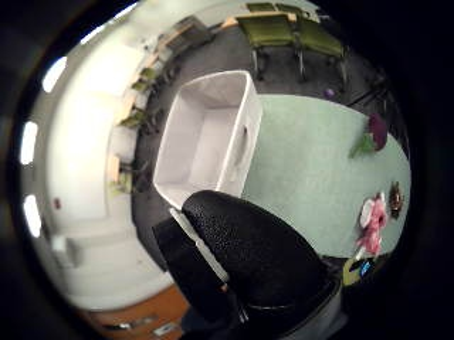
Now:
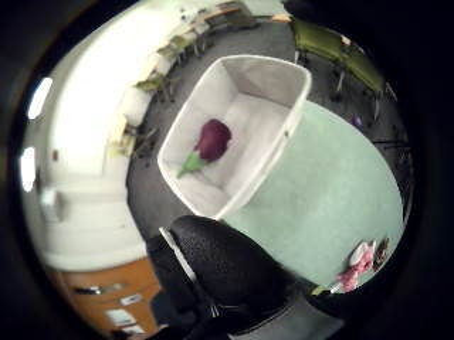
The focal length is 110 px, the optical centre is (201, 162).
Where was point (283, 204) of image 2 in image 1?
[272, 189]
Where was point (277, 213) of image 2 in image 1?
[269, 199]
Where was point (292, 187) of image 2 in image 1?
[275, 172]
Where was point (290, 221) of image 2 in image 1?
[285, 202]
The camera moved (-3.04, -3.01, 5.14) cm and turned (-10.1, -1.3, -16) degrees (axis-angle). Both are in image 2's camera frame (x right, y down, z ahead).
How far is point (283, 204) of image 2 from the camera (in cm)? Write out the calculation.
Same point in image 1: (272, 189)
Lens distortion: too large to triangulate
Depth ≈ 24.4 cm
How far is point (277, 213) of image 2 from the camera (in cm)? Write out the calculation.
Same point in image 1: (269, 199)
Lens distortion: too large to triangulate
Depth ≈ 24.8 cm
